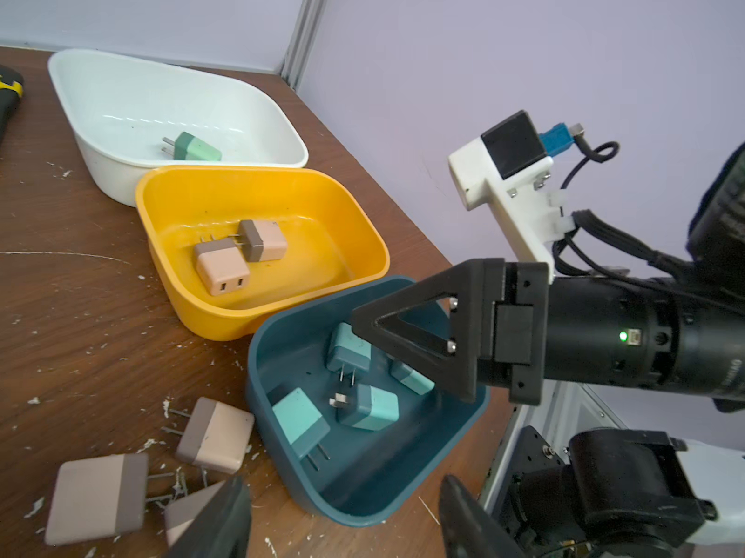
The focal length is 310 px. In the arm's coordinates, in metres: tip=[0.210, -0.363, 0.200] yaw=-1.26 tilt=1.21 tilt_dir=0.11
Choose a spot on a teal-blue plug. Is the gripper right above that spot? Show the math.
Teal-blue plug: at (368, 408)
Going straight down, the gripper lands at: (224, 538)
Gap right in the picture ≈ 0.096 m
Gap up in the picture ≈ 0.088 m
Picture right, in the arm's axes = (cos(yaw), sin(yaw)) = (cos(-1.26), sin(-1.26)) = (0.306, -0.952)
Picture up, in the arm's axes = (-sin(yaw), cos(yaw)) = (0.952, 0.306)
Move = gap right × picture right + gap up × picture up = 0.096 × (0.306, -0.952) + 0.088 × (0.952, 0.306) = (0.113, -0.064) m
Target = tip + move = (0.210, -0.363) + (0.113, -0.064) = (0.323, -0.427) m
Length of the move = √(0.113² + (-0.064)²) = 0.130 m
Lined up (within 0.02 m)? 0.130 ≥ 0.02, so no
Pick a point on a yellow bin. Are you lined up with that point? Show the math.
Yellow bin: at (194, 202)
Going straight down, the gripper lands at: (224, 538)
Gap right in the picture ≈ -0.096 m
Gap up in the picture ≈ 0.266 m
Picture right, in the arm's axes = (cos(yaw), sin(yaw)) = (cos(-1.26), sin(-1.26)) = (0.306, -0.952)
Picture up, in the arm's axes = (-sin(yaw), cos(yaw)) = (0.952, 0.306)
Move = gap right × picture right + gap up × picture up = -0.096 × (0.306, -0.952) + 0.266 × (0.952, 0.306) = (0.224, 0.173) m
Target = tip + move = (0.210, -0.363) + (0.224, 0.173) = (0.434, -0.190) m
Length of the move = √(0.224² + 0.173²) = 0.283 m
Lined up (within 0.02 m)? 0.283 ≥ 0.02, so no
